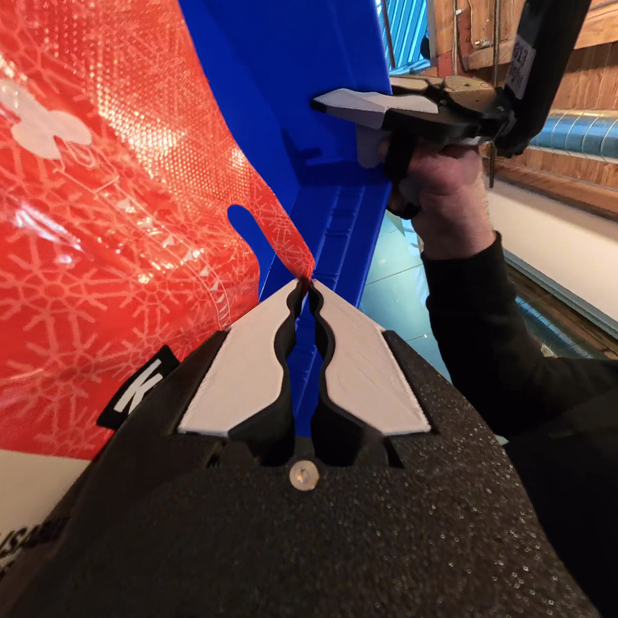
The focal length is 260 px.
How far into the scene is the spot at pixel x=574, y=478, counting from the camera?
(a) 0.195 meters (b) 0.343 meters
a
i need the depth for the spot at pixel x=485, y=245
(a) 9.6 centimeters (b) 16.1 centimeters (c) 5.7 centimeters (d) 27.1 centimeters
d
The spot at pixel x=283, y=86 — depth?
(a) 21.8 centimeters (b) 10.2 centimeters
a
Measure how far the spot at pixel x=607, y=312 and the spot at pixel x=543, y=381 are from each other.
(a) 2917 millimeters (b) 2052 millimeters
b
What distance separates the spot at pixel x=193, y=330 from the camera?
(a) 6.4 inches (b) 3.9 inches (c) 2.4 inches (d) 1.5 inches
b
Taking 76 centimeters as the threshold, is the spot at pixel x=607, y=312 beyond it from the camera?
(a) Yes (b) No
a
